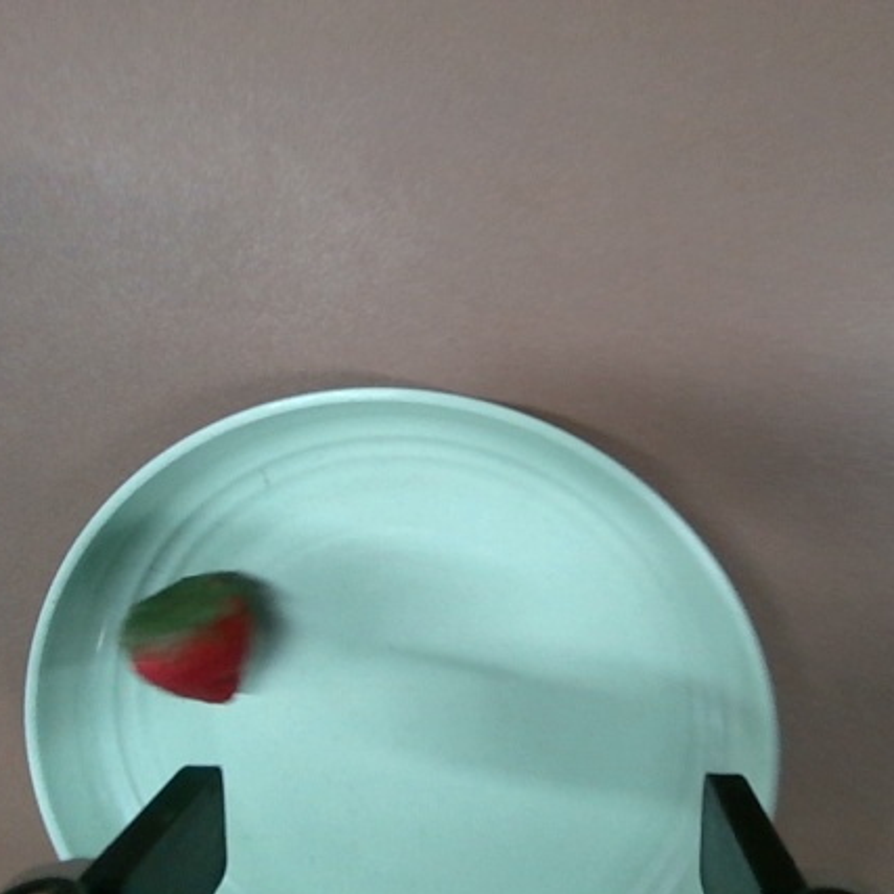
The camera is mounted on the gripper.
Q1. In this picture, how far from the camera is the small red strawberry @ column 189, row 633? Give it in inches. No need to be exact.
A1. 8in

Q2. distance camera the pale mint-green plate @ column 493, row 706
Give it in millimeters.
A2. 232mm

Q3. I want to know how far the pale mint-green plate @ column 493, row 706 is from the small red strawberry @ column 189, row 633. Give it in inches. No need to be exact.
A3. 3in

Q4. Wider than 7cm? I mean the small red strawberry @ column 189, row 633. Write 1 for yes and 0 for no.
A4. 0

